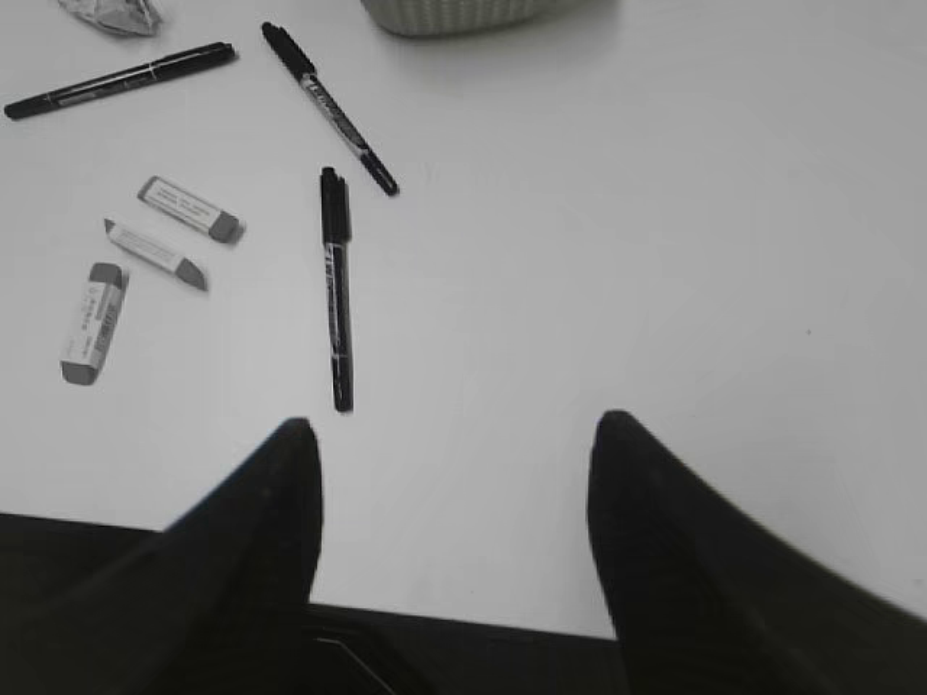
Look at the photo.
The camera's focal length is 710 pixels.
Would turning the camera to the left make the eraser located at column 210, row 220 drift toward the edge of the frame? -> No.
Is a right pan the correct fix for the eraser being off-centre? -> No.
